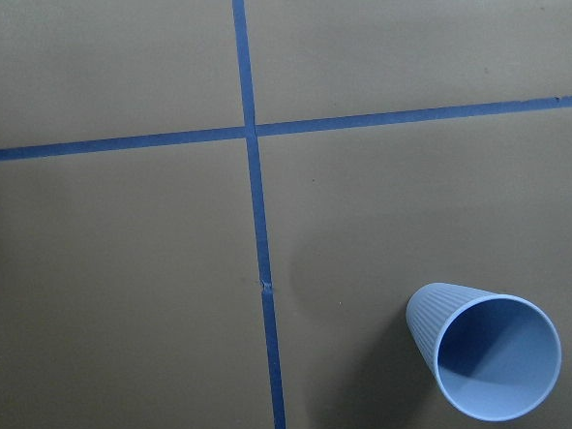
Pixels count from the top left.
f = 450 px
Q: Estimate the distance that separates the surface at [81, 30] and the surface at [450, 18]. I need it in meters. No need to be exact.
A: It's about 0.31 meters.
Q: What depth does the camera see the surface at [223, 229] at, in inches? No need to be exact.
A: 15 inches, roughly.
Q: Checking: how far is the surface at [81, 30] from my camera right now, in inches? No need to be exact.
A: Roughly 15 inches.
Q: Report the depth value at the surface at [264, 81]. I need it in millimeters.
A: Somewhere near 384 millimeters.
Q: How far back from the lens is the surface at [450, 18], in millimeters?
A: About 385 millimeters from the camera.
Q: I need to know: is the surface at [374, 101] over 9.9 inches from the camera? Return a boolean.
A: True
